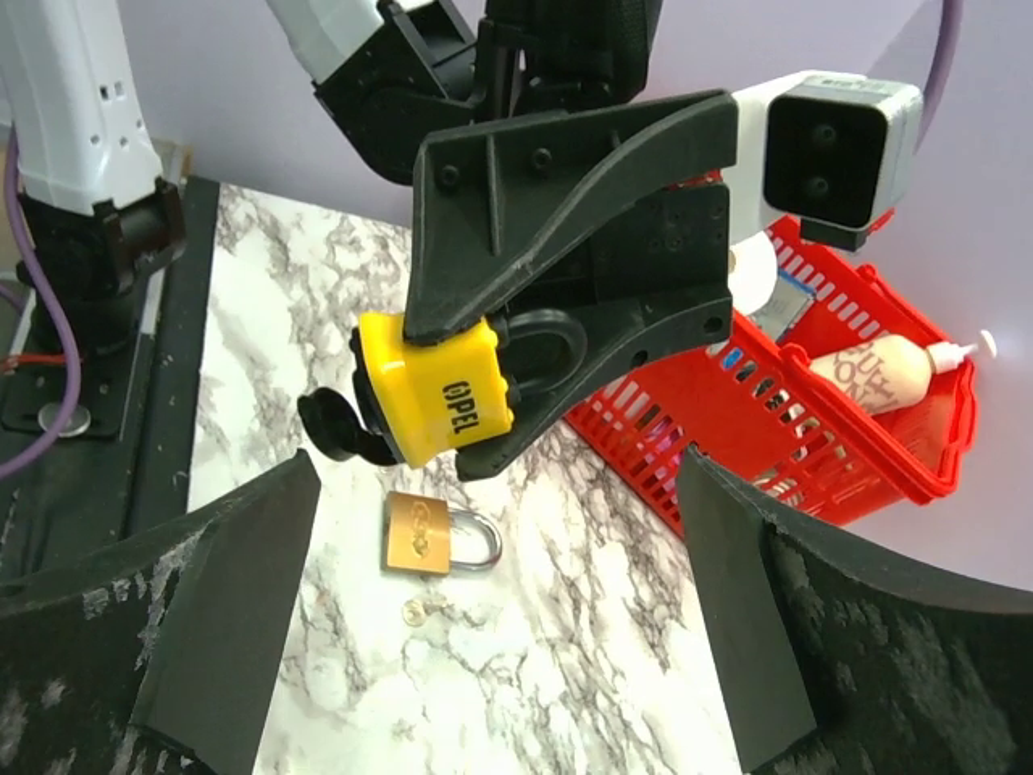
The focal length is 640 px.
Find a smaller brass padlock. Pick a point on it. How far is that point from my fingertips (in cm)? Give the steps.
Where the fingertips would meet: pixel (494, 475), depth ≈ 14.9 cm
Smaller brass padlock: pixel (417, 523), depth ≈ 50.3 cm
Ahead = object depth - fingertip depth = 50.3 - 14.9 = 35.4 cm
Right of the fingertips ≈ -7.6 cm
Down from the fingertips ≈ 8.6 cm
Total distance = √(ahead² + right² + down²) = √(35.4² + (-7.6)² + 8.6²) = 37.2 cm
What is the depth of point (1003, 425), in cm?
62.7
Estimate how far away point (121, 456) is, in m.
0.45
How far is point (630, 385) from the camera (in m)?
0.60
